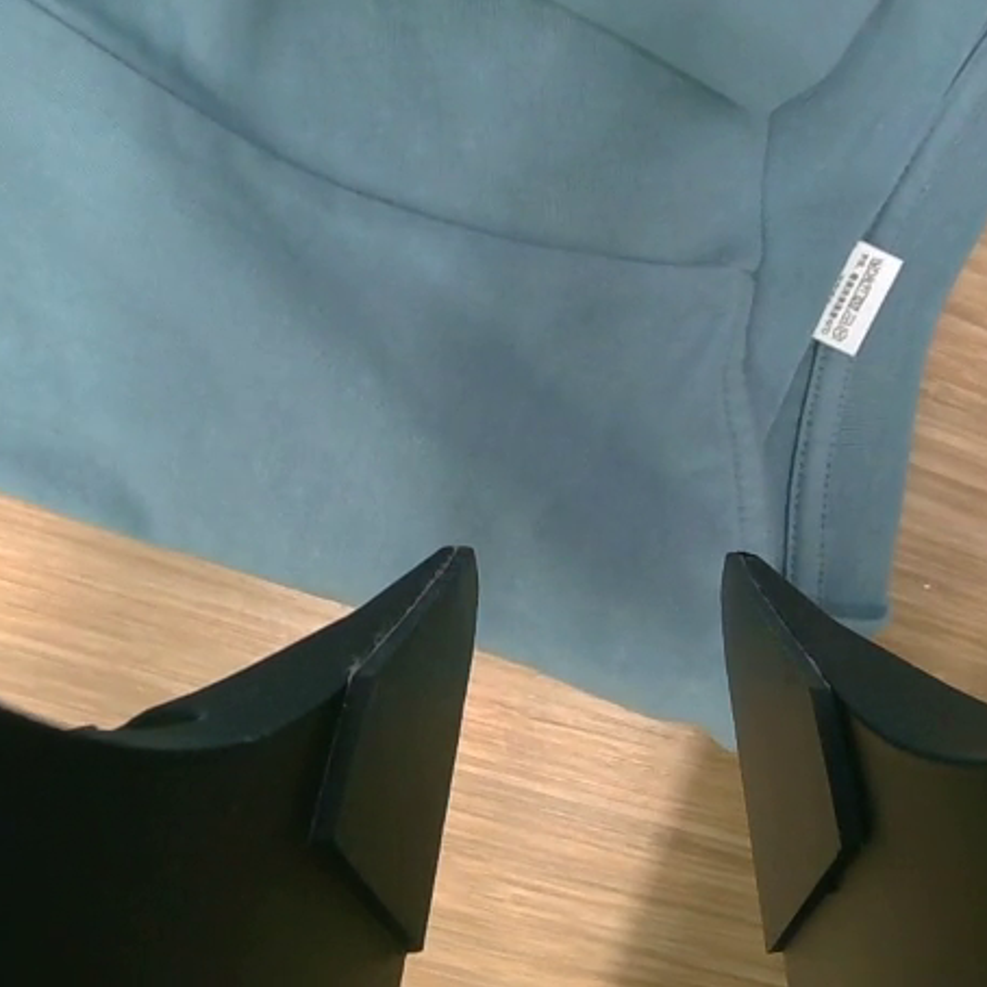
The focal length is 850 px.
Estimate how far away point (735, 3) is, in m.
0.194
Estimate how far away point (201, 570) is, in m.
0.209
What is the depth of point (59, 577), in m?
0.206
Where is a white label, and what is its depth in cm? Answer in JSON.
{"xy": [870, 272], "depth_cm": 20.4}
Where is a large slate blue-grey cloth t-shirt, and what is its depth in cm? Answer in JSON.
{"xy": [333, 261], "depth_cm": 19.7}
